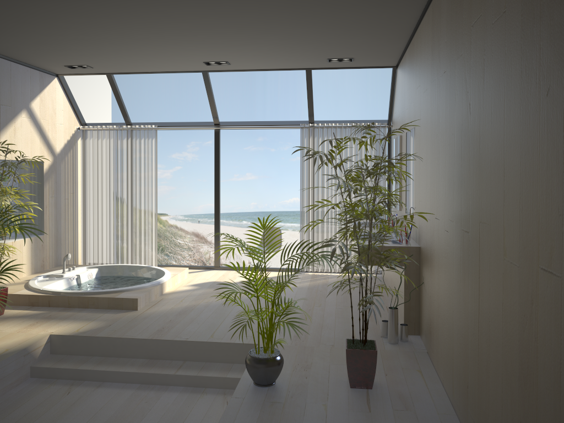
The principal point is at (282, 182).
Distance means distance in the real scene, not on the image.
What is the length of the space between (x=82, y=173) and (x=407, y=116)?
4830 millimetres

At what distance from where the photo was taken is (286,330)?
172 inches

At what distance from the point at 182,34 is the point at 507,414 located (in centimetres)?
410

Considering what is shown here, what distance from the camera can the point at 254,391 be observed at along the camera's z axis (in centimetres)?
314

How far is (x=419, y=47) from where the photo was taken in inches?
170

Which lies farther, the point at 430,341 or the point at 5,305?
the point at 5,305

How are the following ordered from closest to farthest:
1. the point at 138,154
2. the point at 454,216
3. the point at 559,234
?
the point at 559,234 < the point at 454,216 < the point at 138,154

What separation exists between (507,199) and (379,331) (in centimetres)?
267

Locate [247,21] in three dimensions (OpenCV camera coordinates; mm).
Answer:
(-305, -1428, 4322)

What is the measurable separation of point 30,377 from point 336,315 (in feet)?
8.99

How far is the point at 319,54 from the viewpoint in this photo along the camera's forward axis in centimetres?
554

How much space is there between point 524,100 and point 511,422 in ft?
4.14

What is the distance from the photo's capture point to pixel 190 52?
5.45m

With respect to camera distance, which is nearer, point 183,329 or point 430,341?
point 430,341

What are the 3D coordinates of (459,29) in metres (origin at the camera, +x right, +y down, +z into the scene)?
(1.03, -0.89, 2.83)

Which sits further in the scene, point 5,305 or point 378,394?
point 5,305

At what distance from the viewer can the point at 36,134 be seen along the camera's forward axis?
6239 millimetres

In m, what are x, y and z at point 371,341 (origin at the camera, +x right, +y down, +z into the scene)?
(0.61, 1.08, 3.30)

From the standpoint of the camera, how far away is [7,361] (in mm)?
3699

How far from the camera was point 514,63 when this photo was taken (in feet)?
6.31

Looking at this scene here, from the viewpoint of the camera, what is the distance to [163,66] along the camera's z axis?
6.15 metres

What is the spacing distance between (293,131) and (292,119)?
431 millimetres

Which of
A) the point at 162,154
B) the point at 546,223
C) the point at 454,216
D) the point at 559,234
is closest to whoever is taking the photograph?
the point at 559,234
